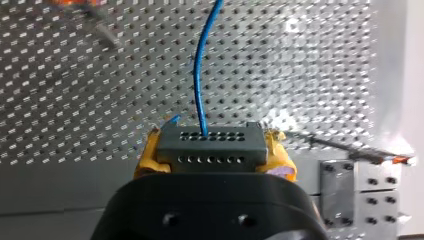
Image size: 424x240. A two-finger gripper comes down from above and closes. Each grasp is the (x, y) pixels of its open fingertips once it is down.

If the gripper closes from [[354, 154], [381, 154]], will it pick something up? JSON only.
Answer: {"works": false, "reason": "finger_hits_object"}

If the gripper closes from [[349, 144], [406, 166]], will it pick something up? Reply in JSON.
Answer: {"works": true}

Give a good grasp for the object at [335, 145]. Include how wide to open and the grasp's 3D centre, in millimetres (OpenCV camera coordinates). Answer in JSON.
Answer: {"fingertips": [[377, 136], [378, 169]], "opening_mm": 37, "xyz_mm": [180, 31, 323]}

